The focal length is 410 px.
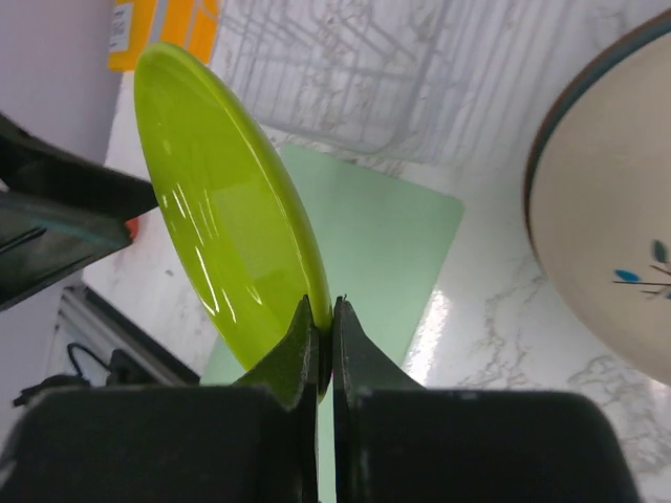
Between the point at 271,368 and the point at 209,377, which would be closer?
the point at 271,368

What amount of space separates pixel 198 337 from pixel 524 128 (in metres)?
0.431

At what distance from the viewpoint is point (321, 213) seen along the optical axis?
41.6 centimetres

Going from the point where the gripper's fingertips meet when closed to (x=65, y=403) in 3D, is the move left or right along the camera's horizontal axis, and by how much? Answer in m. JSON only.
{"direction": "left", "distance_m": 0.020}

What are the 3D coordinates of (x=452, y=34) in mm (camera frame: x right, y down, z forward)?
(101, -186, 347)

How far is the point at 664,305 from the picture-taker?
0.731ft

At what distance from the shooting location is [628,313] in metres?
0.231

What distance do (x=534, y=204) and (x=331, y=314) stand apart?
19.6cm

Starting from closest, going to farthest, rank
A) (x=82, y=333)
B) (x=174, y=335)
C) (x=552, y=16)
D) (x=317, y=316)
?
(x=317, y=316), (x=552, y=16), (x=174, y=335), (x=82, y=333)

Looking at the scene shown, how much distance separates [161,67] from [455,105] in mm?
259

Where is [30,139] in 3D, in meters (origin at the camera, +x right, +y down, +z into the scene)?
(-0.167, -0.062, 0.224)

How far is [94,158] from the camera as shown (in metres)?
0.697

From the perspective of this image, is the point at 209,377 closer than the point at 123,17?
Yes

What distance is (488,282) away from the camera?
0.322m

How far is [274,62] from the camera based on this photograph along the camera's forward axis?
0.464 m

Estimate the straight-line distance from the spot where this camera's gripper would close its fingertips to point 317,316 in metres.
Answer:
0.031

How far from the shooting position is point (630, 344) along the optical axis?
0.748ft

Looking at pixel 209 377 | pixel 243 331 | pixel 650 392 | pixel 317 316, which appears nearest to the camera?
pixel 317 316

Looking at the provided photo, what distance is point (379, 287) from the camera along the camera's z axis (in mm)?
376

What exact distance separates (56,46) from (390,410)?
78.3 centimetres

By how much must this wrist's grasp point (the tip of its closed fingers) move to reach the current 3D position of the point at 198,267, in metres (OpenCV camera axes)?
(-0.073, -0.012, 0.078)

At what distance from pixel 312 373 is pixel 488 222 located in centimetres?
27.5

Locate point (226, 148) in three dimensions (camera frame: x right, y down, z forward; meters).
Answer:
(-0.043, -0.042, 0.166)

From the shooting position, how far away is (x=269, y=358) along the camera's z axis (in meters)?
0.092

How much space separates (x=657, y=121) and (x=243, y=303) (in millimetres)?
257

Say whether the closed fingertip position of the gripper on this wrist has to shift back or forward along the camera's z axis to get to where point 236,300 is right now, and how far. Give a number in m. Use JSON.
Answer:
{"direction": "forward", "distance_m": 0.066}

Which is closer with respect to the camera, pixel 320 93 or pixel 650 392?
pixel 650 392
